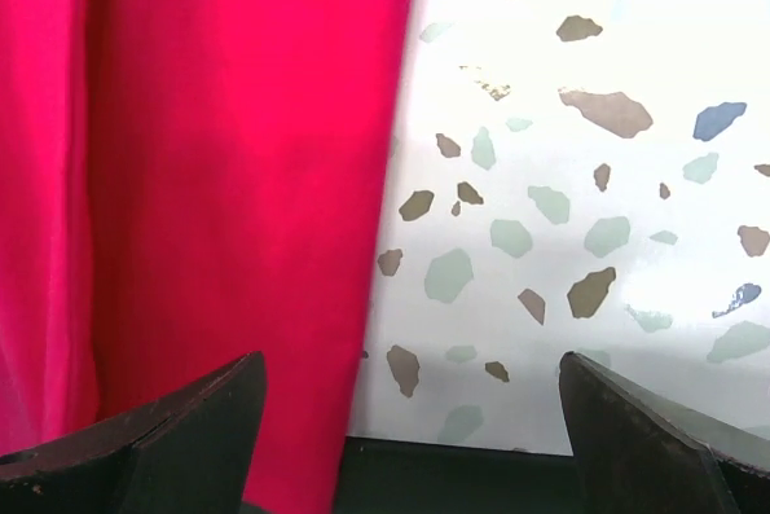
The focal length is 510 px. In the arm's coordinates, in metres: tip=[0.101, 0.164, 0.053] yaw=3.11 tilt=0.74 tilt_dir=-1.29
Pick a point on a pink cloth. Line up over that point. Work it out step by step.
Pink cloth: pixel (189, 149)
Spot straight below the gripper: (443, 335)
Error right in the image ≈ -0.096 m
Error up in the image ≈ 0.068 m
Image right, in the arm's axes = (cos(yaw), sin(yaw)) = (cos(3.11), sin(3.11)) = (-1.000, 0.032)
Image up, in the arm's axes = (-sin(yaw), cos(yaw)) = (-0.032, -1.000)
Move = error right × image right + error up × image up = -0.096 × (-1.000, 0.032) + 0.068 × (-0.032, -1.000) = (0.094, -0.071) m
New position = tip + move = (0.101, 0.164) + (0.094, -0.071) = (0.195, 0.093) m
Length of the move = √(0.094² + (-0.071)²) = 0.118 m
Lined up before moving (within 0.02 m)? 0.118 ≥ 0.02, so no
